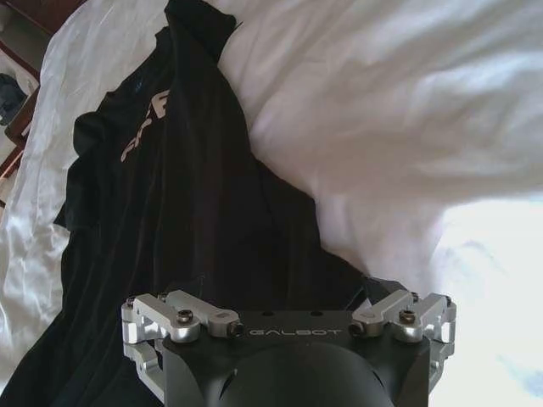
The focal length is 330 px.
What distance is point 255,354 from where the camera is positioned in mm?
106

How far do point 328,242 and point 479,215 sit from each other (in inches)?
4.18

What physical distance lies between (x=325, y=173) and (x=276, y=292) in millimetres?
110

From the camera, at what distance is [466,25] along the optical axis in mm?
246

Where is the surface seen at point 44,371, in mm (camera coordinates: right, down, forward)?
(-279, 208, 414)

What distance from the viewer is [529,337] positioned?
172mm

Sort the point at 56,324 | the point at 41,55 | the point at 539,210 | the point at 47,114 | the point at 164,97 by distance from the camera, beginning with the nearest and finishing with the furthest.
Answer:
1. the point at 539,210
2. the point at 56,324
3. the point at 164,97
4. the point at 47,114
5. the point at 41,55

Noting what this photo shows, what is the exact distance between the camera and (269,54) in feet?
1.300

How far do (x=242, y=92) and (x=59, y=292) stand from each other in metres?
0.432

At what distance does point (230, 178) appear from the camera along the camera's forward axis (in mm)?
336

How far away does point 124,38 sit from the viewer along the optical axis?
0.811 metres

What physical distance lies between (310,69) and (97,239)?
1.321 ft

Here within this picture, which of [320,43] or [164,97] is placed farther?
[164,97]

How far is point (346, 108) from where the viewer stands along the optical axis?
30.0 centimetres

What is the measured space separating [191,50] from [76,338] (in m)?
0.416

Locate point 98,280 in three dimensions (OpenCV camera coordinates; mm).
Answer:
(-236, 104, 464)

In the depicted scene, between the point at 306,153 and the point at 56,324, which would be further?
the point at 56,324

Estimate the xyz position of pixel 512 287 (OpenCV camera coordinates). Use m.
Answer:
(0.135, 0.044, 0.180)

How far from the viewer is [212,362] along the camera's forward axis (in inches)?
4.15

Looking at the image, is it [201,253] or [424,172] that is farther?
[201,253]

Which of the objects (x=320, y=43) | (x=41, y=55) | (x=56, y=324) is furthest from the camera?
(x=41, y=55)

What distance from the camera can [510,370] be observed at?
0.172m

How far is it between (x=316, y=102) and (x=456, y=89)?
0.415ft
